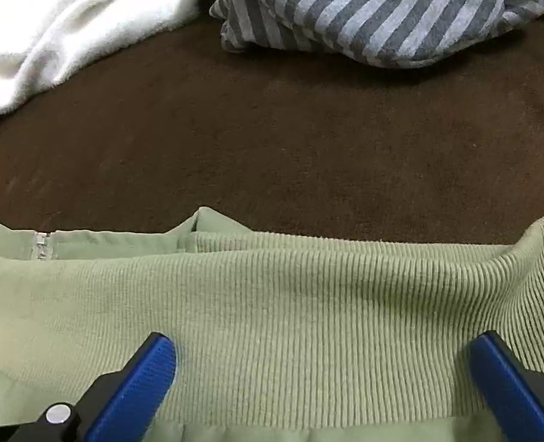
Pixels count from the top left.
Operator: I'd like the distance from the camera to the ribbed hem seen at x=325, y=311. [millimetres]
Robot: 119
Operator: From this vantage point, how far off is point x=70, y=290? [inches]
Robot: 5.7
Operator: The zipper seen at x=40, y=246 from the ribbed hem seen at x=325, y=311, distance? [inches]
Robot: 6.1
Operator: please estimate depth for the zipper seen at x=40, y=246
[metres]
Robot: 0.173
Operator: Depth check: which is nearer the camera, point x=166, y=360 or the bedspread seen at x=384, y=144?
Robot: point x=166, y=360
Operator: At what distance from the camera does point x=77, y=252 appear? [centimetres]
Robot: 16.5
